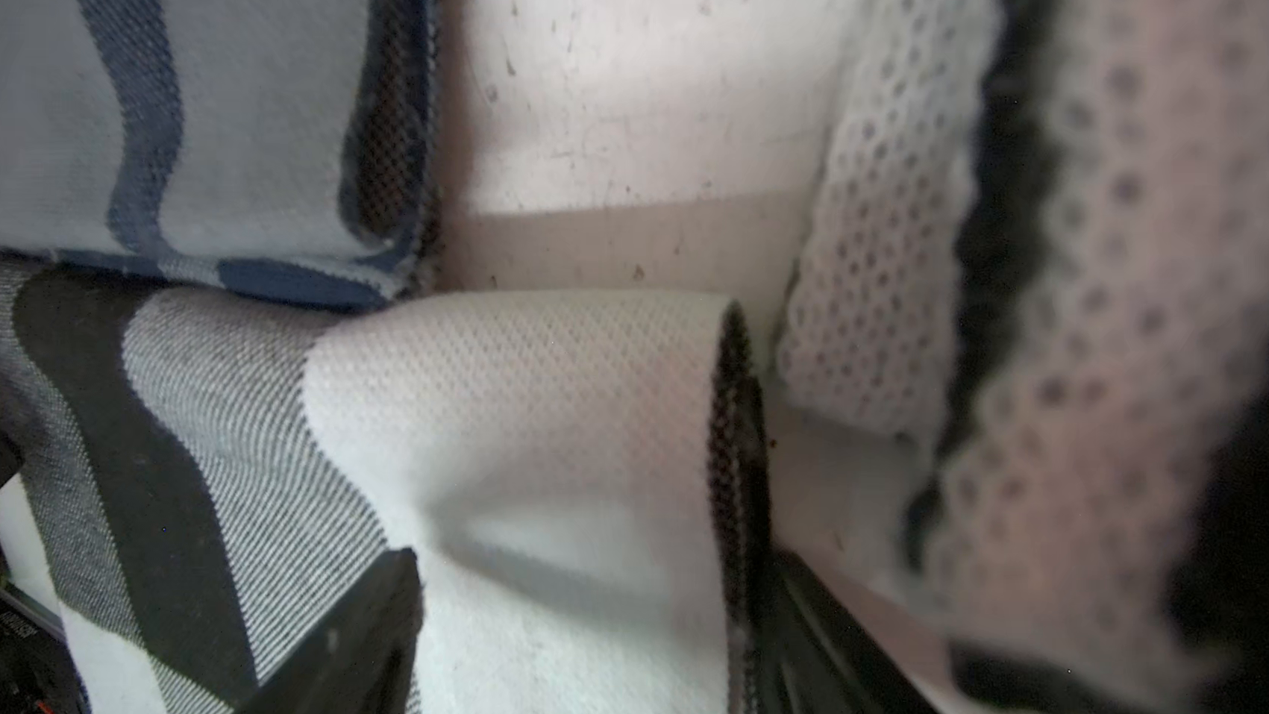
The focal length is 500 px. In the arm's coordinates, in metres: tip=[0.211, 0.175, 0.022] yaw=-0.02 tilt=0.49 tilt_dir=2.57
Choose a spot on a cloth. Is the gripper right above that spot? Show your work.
Cloth: pixel (171, 19)
Going straight down, the gripper lands at: (602, 583)
Offset right in the picture ≈ -0.091 m
Offset up in the picture ≈ 0.099 m
Picture right, in the arm's axes = (cos(yaw), sin(yaw)) = (cos(-0.02), sin(-0.02)) = (1.000, -0.020)
Picture up, in the arm's axes = (-sin(yaw), cos(yaw)) = (0.020, 1.000)
Move = offset right × picture right + offset up × picture up = -0.091 × (1.000, -0.020) + 0.099 × (0.020, 1.000) = (-0.089, 0.101) m
New position = tip + move = (0.211, 0.175) + (-0.089, 0.101) = (0.122, 0.276) m
Length of the move = √((-0.089)² + 0.101²) = 0.135 m
Lined up (within 0.02 m)? 0.135 ≥ 0.02, so no
